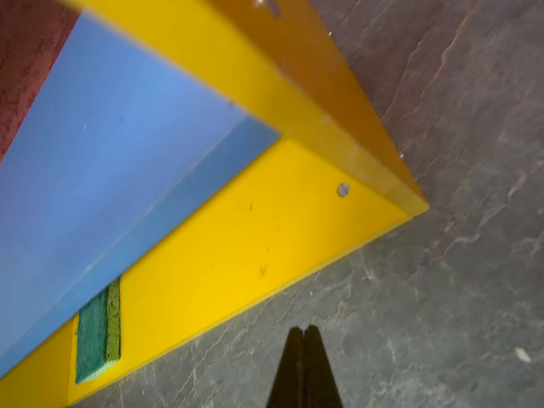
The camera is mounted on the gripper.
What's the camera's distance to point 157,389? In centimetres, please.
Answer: 30.6 centimeters
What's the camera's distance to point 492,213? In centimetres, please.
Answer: 14.1 centimeters
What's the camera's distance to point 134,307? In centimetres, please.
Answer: 34.2 centimeters
